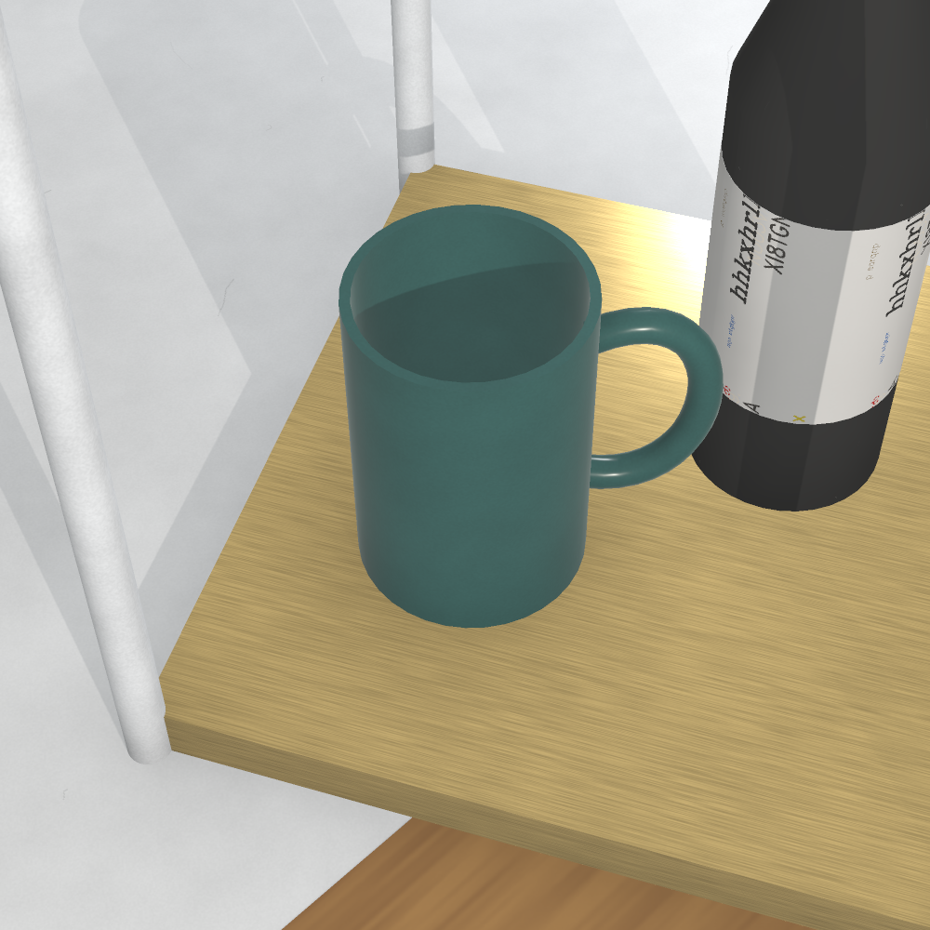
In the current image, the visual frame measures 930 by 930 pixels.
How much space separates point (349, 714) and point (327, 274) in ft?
0.635

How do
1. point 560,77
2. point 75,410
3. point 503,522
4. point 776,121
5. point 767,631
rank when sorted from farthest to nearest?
point 560,77
point 767,631
point 503,522
point 776,121
point 75,410

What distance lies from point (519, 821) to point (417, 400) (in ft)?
0.395

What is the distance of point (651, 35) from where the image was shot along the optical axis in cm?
75.1

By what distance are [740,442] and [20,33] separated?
0.363 m

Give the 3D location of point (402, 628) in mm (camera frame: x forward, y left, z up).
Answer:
(548, 18, -47)

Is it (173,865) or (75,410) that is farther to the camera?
(173,865)

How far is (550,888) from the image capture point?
514 mm

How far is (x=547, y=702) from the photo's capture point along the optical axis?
0.532 metres

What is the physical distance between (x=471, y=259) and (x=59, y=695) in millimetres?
175

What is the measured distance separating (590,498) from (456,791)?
10.9 centimetres

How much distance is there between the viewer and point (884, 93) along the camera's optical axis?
46.0cm

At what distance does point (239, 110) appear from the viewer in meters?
0.724

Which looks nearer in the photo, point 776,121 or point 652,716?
point 776,121

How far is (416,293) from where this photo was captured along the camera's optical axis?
0.530 m

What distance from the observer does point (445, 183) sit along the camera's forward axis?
2.199ft

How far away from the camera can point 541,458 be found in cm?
49.9

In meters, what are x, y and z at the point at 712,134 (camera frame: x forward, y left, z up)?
(0.713, -0.093, 0.124)

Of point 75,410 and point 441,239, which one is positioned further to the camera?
point 441,239

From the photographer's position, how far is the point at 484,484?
1.635ft

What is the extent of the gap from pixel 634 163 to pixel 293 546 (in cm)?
22.3

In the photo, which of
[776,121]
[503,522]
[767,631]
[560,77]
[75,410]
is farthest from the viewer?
[560,77]

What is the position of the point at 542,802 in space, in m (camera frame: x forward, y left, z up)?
(0.511, -0.021, -0.091)
